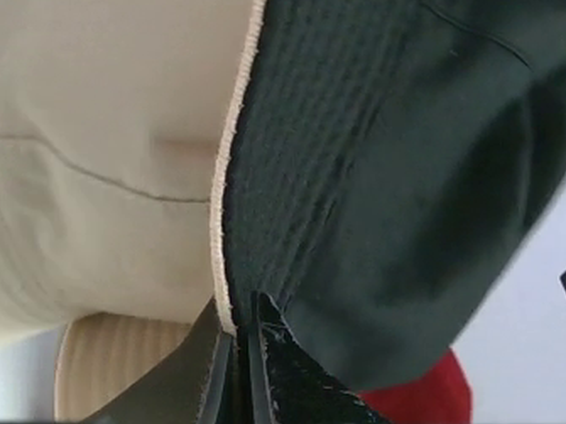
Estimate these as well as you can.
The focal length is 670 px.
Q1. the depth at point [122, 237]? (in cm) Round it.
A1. 17 centimetres.

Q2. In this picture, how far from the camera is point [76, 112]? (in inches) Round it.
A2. 6 inches.

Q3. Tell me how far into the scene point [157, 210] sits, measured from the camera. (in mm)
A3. 166 millimetres.

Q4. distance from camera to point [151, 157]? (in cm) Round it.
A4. 16 centimetres.

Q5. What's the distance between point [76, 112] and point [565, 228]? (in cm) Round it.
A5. 100 centimetres.

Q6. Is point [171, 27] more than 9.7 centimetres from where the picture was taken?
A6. Yes.

